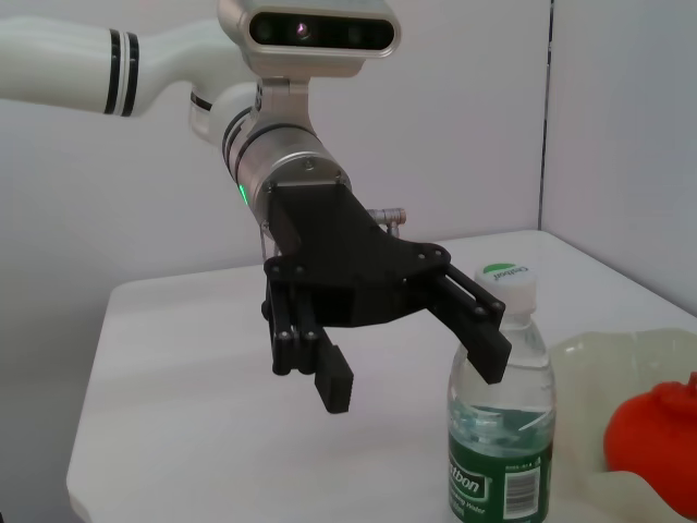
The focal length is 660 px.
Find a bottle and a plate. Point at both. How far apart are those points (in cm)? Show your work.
Bottle: at (501, 425), depth ≈ 35.7 cm
Plate: at (610, 354), depth ≈ 52.7 cm
Difference in the image plane ≈ 12.4 cm
Depth difference = 52.7 − 35.7 = 17.0 cm
Distance = √(difference in the image plane² + depth difference²) = √(12.4² + 17.0²) = 21.0 cm
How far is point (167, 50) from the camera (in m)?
0.422
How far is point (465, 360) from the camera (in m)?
0.362
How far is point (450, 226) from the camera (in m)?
0.939
